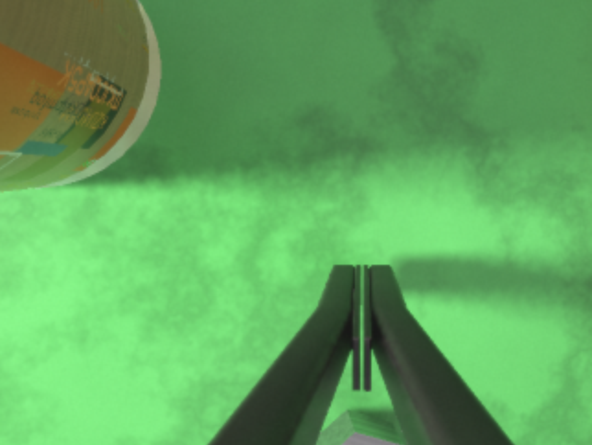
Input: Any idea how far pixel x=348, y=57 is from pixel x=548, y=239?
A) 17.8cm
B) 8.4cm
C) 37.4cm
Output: B)
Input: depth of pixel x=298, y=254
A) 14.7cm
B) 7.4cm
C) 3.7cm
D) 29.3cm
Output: A)
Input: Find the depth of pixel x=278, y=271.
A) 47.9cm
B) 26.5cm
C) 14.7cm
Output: C)
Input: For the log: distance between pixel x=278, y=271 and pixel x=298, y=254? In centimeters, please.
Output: 0.7cm
